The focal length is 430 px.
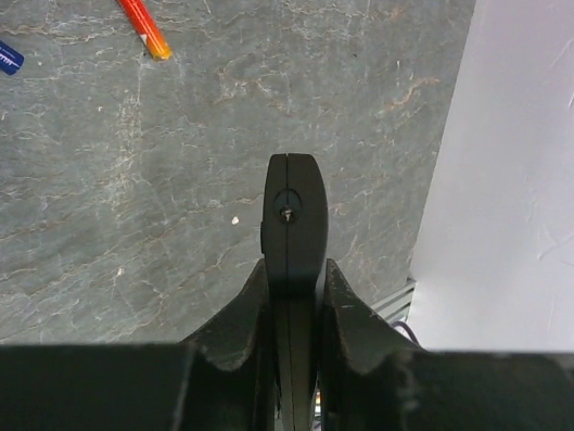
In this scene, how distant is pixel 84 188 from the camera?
22.8 cm

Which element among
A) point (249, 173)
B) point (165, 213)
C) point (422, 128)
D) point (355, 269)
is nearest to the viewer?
point (165, 213)

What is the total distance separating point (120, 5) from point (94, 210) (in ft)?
0.349

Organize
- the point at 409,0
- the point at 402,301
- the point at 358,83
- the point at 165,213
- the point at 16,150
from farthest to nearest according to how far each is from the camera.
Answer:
the point at 402,301 → the point at 409,0 → the point at 358,83 → the point at 165,213 → the point at 16,150

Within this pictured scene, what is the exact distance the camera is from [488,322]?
27.80 inches

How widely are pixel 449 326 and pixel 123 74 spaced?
69.6 cm

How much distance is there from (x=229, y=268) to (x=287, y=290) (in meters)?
0.255

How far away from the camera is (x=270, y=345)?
0.339 ft

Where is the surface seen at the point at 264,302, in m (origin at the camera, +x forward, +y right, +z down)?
(0.105, -0.005, 0.021)

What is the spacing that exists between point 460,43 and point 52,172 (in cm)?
61.8

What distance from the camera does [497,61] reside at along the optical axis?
0.653 metres

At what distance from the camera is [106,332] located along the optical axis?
26.5 cm

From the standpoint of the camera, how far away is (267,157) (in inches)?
13.46

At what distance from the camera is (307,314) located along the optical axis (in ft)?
0.315

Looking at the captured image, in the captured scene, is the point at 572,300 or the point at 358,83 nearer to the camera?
the point at 358,83

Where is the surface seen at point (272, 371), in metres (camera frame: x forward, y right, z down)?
(0.108, -0.004, 0.040)

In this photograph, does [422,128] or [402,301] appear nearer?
[422,128]

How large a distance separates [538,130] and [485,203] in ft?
0.445

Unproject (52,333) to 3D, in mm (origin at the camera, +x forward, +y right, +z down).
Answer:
(237, -128, 65)

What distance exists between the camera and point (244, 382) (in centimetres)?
6.3

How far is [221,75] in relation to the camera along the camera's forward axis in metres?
0.282

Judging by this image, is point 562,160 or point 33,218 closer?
point 33,218
